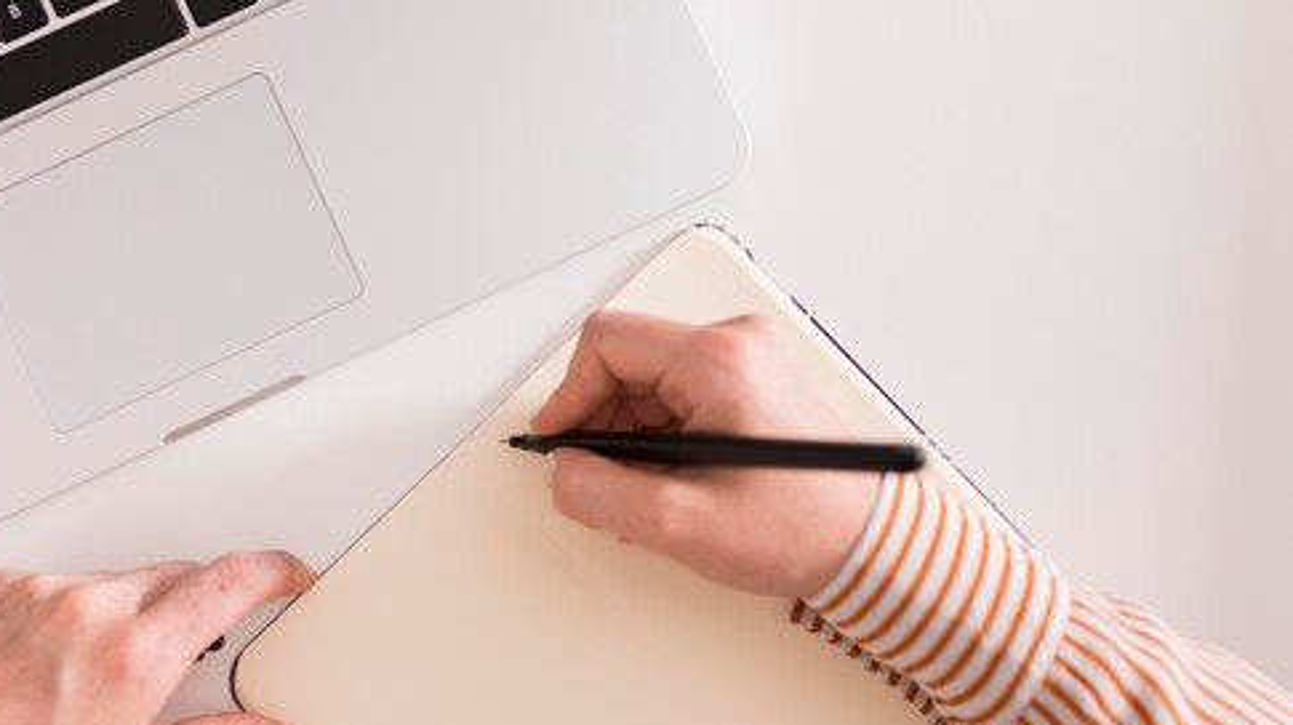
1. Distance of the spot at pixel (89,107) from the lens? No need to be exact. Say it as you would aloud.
Twenty-five inches.
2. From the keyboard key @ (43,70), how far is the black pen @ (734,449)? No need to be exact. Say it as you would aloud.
Ten inches.
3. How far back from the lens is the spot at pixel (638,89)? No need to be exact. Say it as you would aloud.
Twenty-five inches.
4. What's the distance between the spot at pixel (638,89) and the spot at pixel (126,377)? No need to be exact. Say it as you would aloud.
Seven inches.
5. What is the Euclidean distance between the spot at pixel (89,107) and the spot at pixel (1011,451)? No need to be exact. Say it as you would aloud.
Twelve inches.
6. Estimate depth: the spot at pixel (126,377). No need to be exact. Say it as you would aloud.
Twenty-five inches.
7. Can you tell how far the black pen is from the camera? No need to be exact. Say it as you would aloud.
Twenty-three inches.
